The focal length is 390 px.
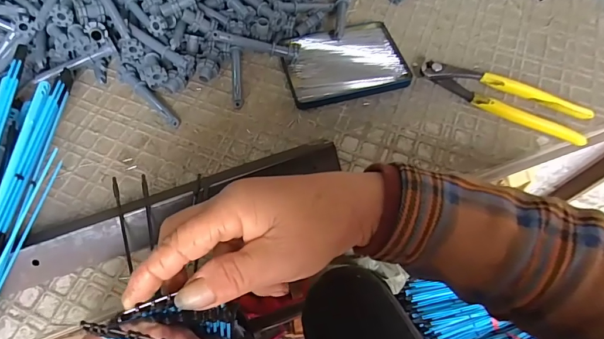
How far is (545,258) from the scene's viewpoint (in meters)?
0.221

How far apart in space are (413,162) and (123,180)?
0.285 metres

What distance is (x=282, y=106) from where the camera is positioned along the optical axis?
41.6 cm

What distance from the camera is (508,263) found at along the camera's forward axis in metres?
0.222

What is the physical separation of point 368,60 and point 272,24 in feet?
0.372

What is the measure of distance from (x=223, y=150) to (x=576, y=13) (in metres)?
0.448

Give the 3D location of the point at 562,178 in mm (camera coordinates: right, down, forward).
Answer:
(542, 20, 878)

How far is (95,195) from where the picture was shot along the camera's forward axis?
13.96 inches

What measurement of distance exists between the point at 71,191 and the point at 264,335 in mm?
795

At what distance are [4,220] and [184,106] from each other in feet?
0.650

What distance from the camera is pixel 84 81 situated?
41.9 cm

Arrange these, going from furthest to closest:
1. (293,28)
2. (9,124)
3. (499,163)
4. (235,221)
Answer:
(293,28) → (499,163) → (9,124) → (235,221)

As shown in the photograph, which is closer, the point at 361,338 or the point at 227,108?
the point at 227,108

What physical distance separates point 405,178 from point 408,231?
0.030m

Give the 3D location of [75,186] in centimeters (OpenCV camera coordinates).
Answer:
(-22.3, 1.7, 35.6)

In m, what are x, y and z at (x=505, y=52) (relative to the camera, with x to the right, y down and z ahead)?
(0.226, -0.131, 0.464)

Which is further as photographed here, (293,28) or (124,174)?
(293,28)

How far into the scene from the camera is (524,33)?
479mm

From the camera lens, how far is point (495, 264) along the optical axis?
0.734 ft

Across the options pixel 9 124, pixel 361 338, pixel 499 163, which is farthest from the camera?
pixel 361 338

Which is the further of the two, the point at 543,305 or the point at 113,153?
the point at 113,153

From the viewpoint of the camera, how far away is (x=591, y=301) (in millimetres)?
220

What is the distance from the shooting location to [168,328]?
222 mm
